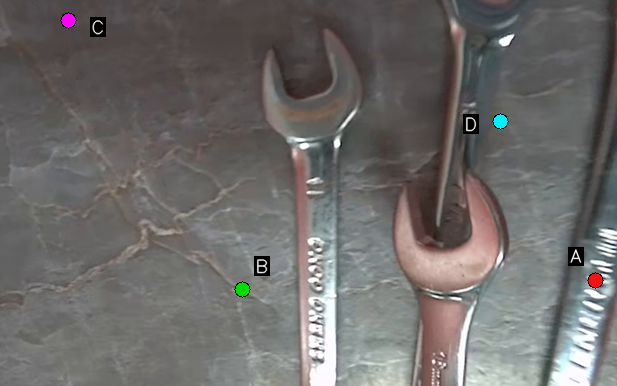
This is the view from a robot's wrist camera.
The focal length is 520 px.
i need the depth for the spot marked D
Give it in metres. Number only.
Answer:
0.153
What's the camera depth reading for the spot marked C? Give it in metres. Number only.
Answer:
0.179
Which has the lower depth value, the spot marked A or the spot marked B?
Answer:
spot marked A
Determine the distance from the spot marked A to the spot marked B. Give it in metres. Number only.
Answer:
0.116
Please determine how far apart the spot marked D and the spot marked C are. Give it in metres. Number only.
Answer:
0.131
